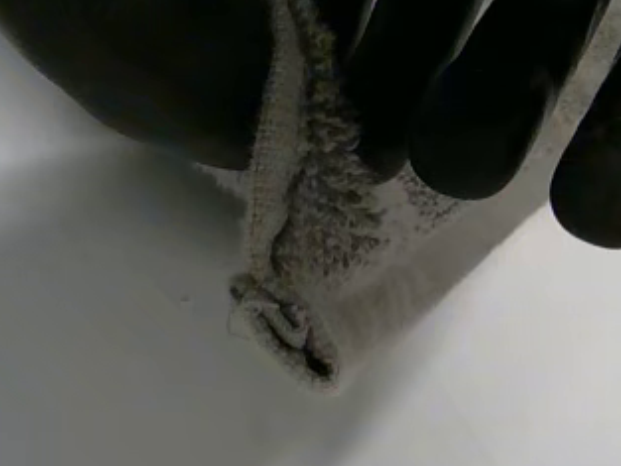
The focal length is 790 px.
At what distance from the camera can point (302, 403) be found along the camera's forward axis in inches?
7.59

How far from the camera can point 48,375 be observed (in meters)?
0.17

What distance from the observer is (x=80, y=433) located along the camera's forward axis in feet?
0.54

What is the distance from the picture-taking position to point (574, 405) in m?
0.25

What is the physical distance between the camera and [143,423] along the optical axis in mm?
171
